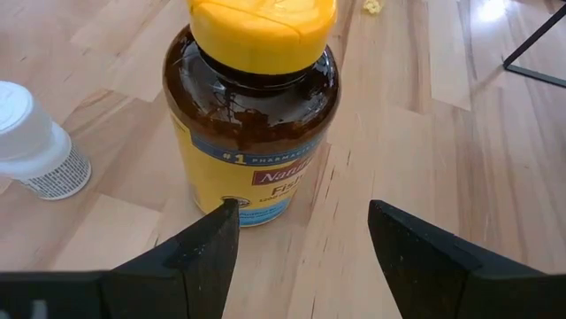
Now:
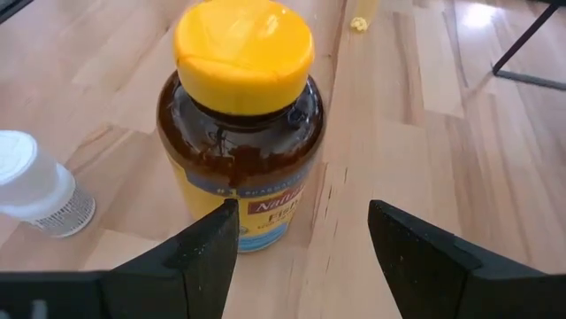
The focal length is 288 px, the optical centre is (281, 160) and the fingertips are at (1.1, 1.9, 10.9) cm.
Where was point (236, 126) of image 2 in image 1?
[248, 86]
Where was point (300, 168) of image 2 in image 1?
[309, 140]
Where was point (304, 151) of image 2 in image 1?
[314, 124]
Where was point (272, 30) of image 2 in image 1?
out of view
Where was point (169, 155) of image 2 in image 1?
[174, 115]
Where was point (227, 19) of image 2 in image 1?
out of view
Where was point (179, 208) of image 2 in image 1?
[178, 177]
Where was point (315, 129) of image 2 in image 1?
[328, 102]
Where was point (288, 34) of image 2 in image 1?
out of view
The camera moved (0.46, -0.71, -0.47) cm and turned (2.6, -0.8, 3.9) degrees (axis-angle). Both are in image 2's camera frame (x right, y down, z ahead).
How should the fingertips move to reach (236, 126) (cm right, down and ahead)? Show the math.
Same point in image 1: (248, 86)
Lens distortion: small
Corrected for the turn = (248, 86) rotated by (-2.6, 0.8, -3.9) degrees = (248, 102)
Disparity in y = 102 − 126 = -24 px
Pixels from centre = 102 − 160 = -58 px
Depth = (focal length × move down − pixels from centre × move ahead) ÷ disparity = (288 × (-0.71) − (-58) × (-0.47)) ÷ (-24) = (-204.48 − 27.26) ÷ (-24) = -231.74 ÷ (-24) = 9.7 cm
Right of the camera = (x − centre x) × depth ÷ focal length = (236 − 281) × 9.7 ÷ 288 = -1.5 cm
Down from the camera = (y − centre y) × depth ÷ focal length = (126 − 160) × 9.7 ÷ 288 = -1.1 cm
From the fingertips = (right, down, depth) − fingertips = (-1.5, -1.1, 9.7) − (1.1, 1.9, 10.9) = (-2.6, -3.0, -1.2) cm
Between the fingers? no
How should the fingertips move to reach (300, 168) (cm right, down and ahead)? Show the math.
Same point in image 1: (309, 140)
Lens distortion: small
Corrected for the turn = (309, 140) rotated by (-2.6, 0.8, -3.9) degrees = (312, 151)
Disparity in y = 151 − 168 = -17 px
Pixels from centre = 151 − 160 = -9 px
Depth = (focal length × move down − pixels from centre × move ahead) ÷ disparity = (288 × (-0.71) − (-9) × (-0.47)) ÷ (-17) = (-204.48 − 4.23) ÷ (-17) = -208.71 ÷ (-17) = 12.3 cm
Right of the camera = (x − centre x) × depth ÷ focal length = (300 − 281) × 12.3 ÷ 288 = 0.8 cm
Down from the camera = (y − centre y) × depth ÷ focal length = (168 − 160) × 12.3 ÷ 288 = 0.3 cm
From the fingertips = (right, down, depth) − fingertips = (0.8, 0.3, 12.3) − (1.1, 1.9, 10.9) = (-0.3, -1.6, 1.4) cm
Between the fingers? no
